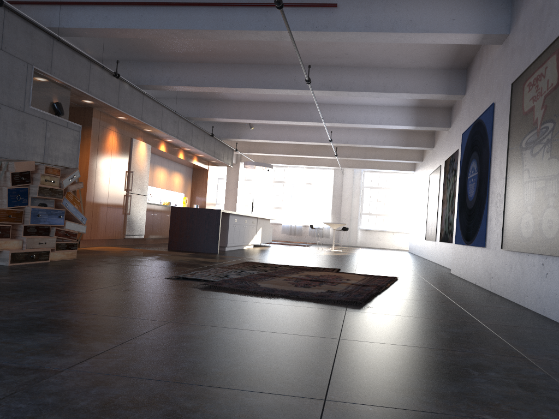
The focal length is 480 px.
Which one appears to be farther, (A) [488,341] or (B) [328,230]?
(B) [328,230]

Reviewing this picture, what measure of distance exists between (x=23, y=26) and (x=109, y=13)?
1.21 m

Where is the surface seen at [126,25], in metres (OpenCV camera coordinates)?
(-2.59, -2.90, 7.22)

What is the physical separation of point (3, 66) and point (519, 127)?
6606 millimetres

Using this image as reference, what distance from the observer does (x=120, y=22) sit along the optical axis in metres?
7.24

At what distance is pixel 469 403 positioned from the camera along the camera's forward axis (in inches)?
77.5

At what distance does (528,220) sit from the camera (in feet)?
17.0

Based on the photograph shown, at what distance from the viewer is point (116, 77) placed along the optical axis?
904 centimetres

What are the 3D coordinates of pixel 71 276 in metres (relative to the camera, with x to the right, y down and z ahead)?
(-2.39, 0.59, 5.04)

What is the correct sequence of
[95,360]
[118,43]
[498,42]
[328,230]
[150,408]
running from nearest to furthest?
[150,408], [95,360], [498,42], [118,43], [328,230]

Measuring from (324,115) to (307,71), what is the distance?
290 cm

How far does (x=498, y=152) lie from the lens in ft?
21.7

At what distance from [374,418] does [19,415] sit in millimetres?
1186

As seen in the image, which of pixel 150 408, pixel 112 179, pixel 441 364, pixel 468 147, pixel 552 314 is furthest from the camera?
pixel 112 179

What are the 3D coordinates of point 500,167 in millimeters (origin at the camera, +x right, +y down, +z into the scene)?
(2684, -707, 6464)

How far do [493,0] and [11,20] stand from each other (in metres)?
6.47

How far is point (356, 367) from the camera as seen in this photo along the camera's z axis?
93.5 inches

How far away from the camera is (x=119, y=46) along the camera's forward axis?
372 inches

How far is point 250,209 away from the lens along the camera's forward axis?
22.1 m

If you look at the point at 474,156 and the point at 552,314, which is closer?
the point at 552,314

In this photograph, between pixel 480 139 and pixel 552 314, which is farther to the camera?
pixel 480 139

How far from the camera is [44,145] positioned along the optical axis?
23.9 ft

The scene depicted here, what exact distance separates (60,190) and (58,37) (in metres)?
2.50
